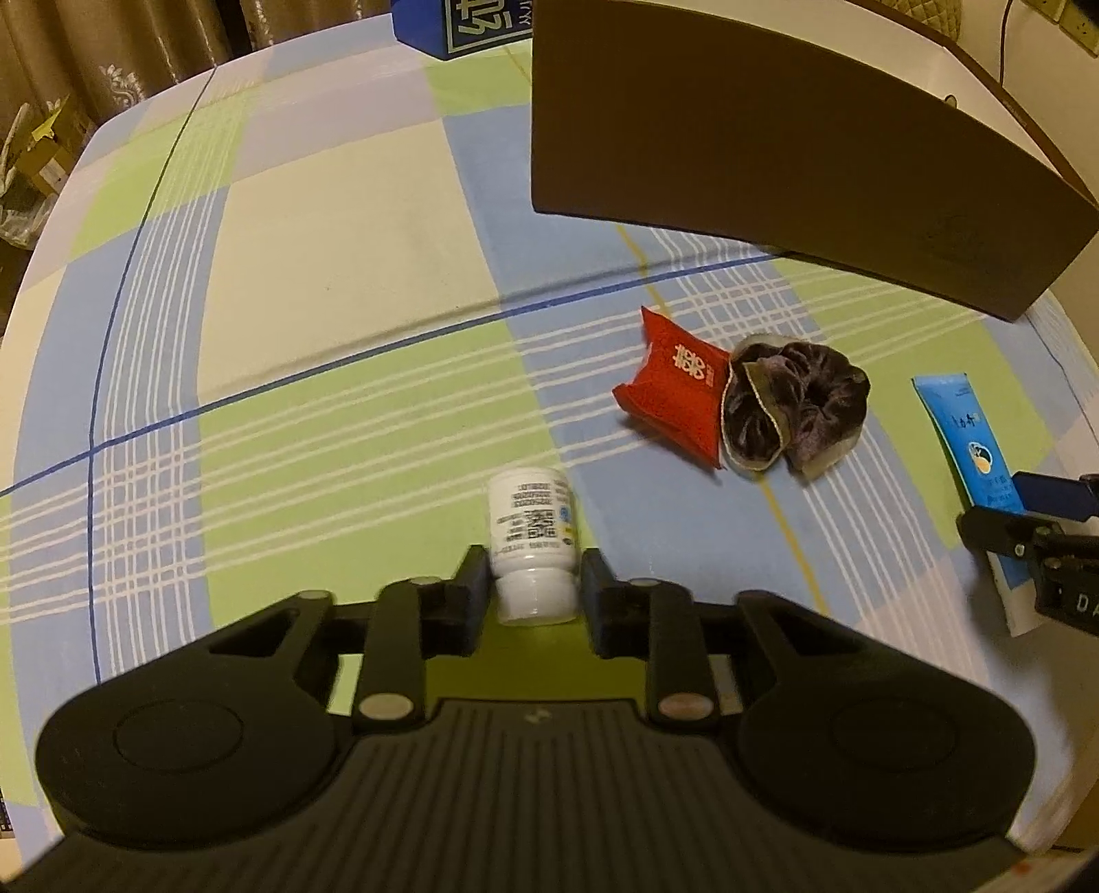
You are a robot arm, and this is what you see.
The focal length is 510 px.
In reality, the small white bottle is 2.6 centimetres wide.
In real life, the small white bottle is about 4.7 centimetres long.
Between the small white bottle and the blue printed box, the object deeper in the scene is the blue printed box.
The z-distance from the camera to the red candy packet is 17.2 centimetres.
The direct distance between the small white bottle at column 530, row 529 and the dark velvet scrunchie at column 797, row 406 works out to 10.3 centimetres.
